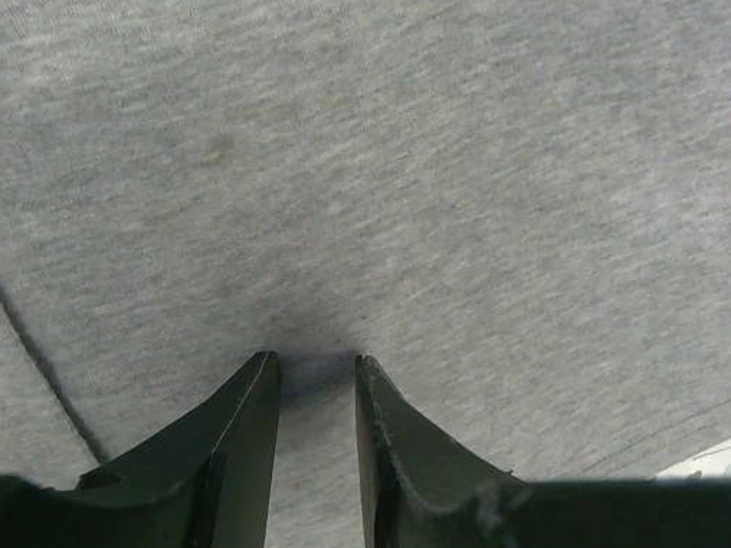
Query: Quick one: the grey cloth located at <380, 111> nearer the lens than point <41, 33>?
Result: no
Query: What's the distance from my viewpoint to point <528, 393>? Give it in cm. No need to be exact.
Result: Approximately 18 centimetres.
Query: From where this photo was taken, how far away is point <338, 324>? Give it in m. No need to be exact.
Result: Estimated at 0.15 metres.
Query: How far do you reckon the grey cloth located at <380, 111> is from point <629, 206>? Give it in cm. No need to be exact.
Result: Around 8 centimetres.
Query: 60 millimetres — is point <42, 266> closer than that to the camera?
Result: no
